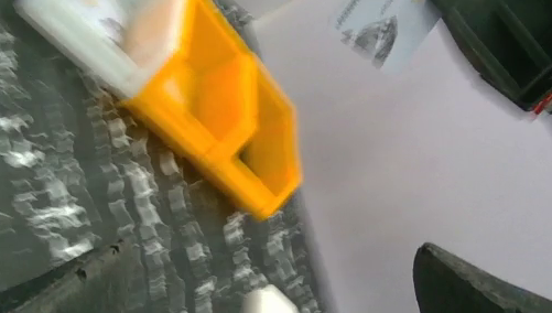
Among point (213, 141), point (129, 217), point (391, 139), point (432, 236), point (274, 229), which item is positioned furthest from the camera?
point (391, 139)

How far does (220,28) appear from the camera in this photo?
60.9 cm

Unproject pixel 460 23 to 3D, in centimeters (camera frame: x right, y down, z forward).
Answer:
(9.6, -6.9, 25.3)

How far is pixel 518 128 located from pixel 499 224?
145 mm

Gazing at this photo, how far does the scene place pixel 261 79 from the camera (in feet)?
2.238

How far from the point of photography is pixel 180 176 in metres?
0.507

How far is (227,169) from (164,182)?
0.267ft

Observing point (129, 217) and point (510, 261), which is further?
point (510, 261)

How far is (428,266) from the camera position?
0.135m

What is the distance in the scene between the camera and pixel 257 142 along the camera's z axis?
0.670 metres

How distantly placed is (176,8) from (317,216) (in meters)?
0.456

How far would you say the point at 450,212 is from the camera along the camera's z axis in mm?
737

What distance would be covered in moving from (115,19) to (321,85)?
44.1 centimetres

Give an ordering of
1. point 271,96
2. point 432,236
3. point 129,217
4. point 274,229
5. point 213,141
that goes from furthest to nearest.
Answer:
point 432,236, point 271,96, point 274,229, point 213,141, point 129,217

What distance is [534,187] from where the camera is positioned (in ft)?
2.247

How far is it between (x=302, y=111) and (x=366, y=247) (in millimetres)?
269

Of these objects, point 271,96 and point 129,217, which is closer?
point 129,217

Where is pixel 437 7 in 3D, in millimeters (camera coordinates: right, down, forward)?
(83, -76, 250)

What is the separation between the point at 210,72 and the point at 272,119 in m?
0.121

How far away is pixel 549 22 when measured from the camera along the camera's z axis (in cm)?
25.0

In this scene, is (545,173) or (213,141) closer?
(213,141)

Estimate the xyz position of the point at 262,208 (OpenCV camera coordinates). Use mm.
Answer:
(-16, 64, 573)

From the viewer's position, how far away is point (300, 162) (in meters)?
0.866
